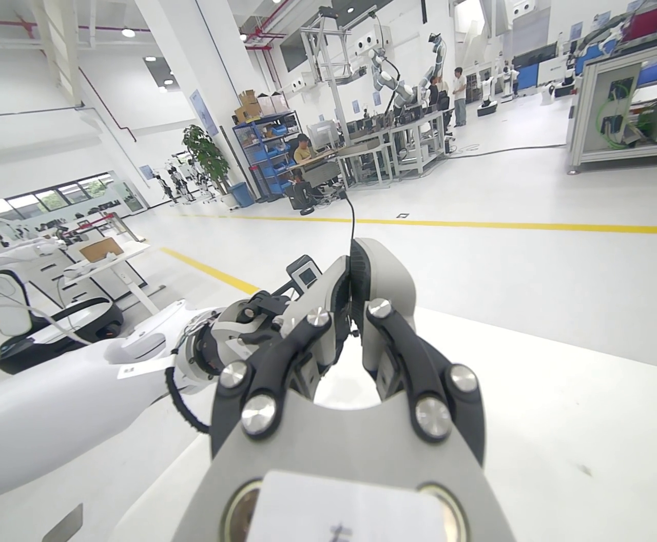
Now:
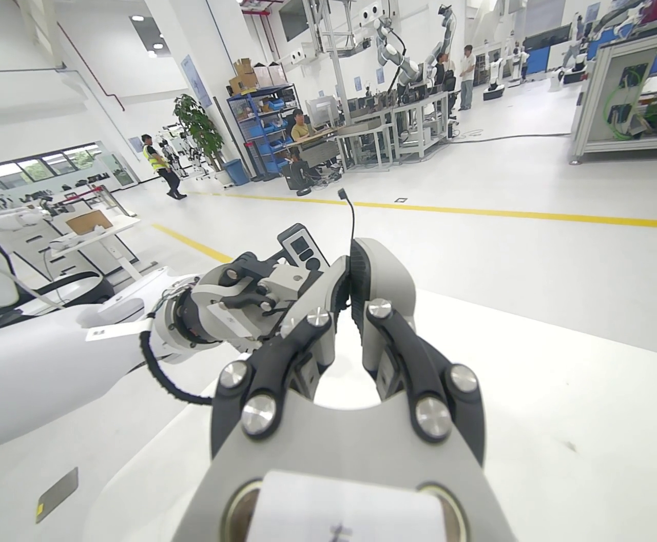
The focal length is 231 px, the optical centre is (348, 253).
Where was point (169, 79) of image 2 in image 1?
[178, 111]
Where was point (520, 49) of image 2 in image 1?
[510, 67]
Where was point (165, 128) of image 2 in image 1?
[173, 155]
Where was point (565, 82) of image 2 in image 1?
[557, 95]
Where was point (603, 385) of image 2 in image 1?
[612, 402]
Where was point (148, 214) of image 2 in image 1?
[156, 238]
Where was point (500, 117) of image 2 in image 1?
[495, 131]
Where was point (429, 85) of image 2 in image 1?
[424, 106]
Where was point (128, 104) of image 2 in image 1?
[140, 136]
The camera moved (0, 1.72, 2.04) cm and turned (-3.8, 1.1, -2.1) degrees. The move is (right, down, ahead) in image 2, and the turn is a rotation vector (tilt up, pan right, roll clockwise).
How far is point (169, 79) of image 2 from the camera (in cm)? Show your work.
Same point in image 1: (178, 111)
Lens distortion: small
With the camera's turn undone = (178, 111) rotated by (3.8, -1.1, 2.1) degrees = (169, 80)
Parallax in y = 80 - 79 = 1 px, too small to triangulate
Depth by eye ≈ 555.5 cm
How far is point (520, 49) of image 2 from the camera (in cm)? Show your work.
Same point in image 1: (510, 67)
Lens distortion: small
With the camera's turn undone = (510, 67) rotated by (3.8, -1.1, 2.1) degrees = (520, 50)
Parallax in y = 50 - 49 = 1 px, too small to triangulate
Depth by eye ≈ 494.9 cm
